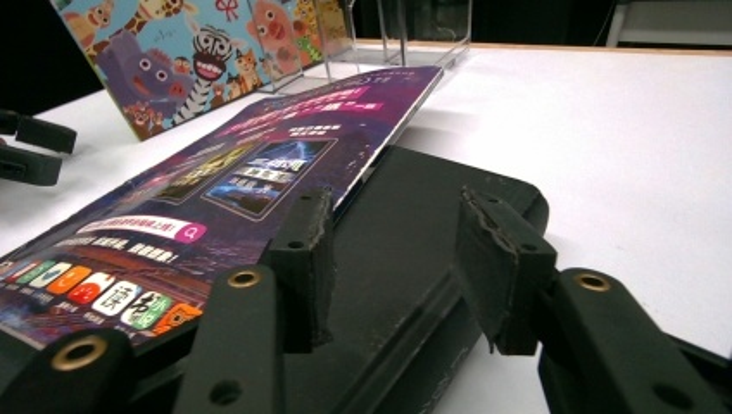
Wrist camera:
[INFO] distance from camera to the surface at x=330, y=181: 0.176 m
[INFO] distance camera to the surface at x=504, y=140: 0.265 m
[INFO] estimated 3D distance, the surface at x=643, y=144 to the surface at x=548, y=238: 0.115 m
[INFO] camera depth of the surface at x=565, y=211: 0.200 m
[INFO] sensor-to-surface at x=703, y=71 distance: 0.304 m
